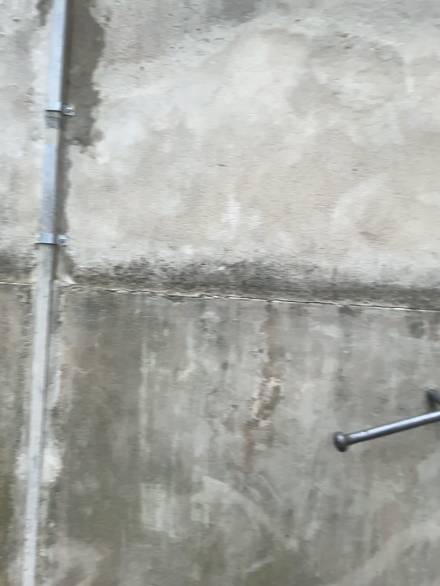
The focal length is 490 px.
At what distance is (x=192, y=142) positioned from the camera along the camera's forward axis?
4.84ft

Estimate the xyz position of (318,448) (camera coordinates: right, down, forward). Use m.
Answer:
(0.30, 0.49, 1.46)

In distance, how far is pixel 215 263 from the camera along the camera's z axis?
1473 mm

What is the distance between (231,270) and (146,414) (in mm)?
505

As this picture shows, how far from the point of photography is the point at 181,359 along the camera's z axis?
1460mm

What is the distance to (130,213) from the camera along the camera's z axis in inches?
58.3

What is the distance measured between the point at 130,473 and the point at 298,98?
1.24 metres

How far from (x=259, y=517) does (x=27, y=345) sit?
34.1 inches

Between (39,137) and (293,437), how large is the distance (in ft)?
3.89

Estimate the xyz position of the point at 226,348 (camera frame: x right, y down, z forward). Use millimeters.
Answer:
(23, 184, 1455)

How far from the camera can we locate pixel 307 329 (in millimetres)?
1445

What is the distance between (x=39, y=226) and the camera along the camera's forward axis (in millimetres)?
1469

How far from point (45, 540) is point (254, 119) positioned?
56.3 inches

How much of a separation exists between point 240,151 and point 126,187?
0.37 meters

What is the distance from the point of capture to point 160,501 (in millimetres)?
1473

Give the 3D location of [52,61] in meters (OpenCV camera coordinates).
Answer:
(-0.50, -0.68, 1.46)

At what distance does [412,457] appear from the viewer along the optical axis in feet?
4.76

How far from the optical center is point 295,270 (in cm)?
147
